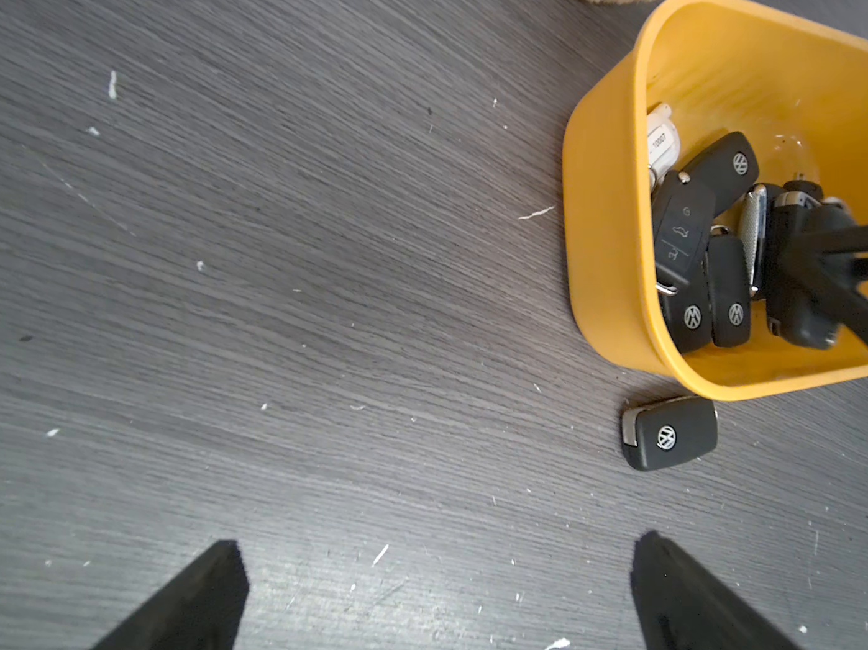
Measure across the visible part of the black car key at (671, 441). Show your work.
Actual span ≈ 3.5 cm
Opposite edges: (662, 401), (677, 464)
Apparent span = √((677 − 662)² + (464 − 401)²) = 65 px
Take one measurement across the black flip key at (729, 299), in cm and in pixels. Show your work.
Actual span ≈ 6.2 cm
Opposite edges: (724, 235), (734, 345)
Apparent span = √((734 − 724)² + (345 − 235)²) = 110 px
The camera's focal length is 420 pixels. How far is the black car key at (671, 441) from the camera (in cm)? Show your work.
Distance = focal length × actual span / apparent span = 420 × 3.5 / 65 = 22.6 cm
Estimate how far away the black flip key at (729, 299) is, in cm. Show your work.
Distance = focal length × actual span / apparent span = 420 × 6.2 / 110 = 23.7 cm
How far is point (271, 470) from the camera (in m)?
0.173
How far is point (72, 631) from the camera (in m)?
0.148
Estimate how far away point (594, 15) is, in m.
0.241
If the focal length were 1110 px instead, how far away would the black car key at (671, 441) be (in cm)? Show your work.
Distance = focal length × actual span / apparent span = 1110 × 3.5 / 65 = 59.8 cm
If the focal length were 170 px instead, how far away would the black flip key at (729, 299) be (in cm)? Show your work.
Distance = focal length × actual span / apparent span = 170 × 6.2 / 110 = 9.6 cm
